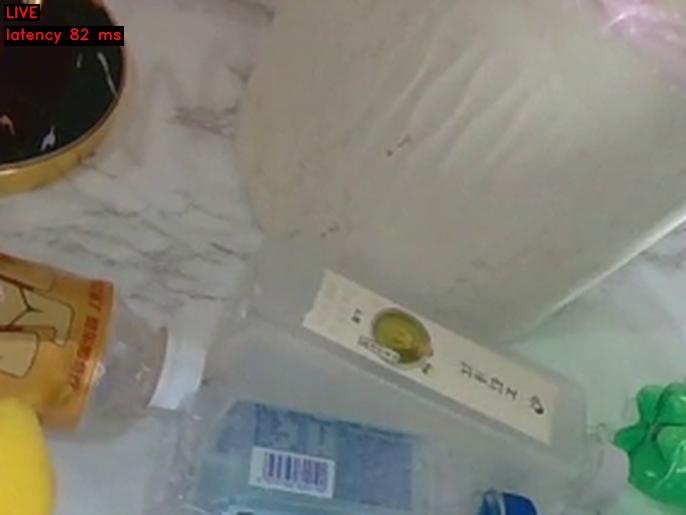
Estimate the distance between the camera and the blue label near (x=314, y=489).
14.5 inches
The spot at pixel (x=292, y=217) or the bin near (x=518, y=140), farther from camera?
The spot at pixel (x=292, y=217)
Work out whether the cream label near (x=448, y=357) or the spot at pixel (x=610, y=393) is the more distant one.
The spot at pixel (x=610, y=393)
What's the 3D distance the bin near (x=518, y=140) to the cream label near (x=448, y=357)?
4.5 inches
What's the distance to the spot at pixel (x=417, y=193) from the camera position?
15.8 inches
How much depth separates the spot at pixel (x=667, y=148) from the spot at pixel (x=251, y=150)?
5.8 inches
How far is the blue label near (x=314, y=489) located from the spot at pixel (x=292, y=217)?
5.6 inches
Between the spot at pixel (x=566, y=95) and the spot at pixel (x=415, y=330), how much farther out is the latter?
3.8 inches
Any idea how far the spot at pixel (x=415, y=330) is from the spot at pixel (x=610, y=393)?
6.5 inches
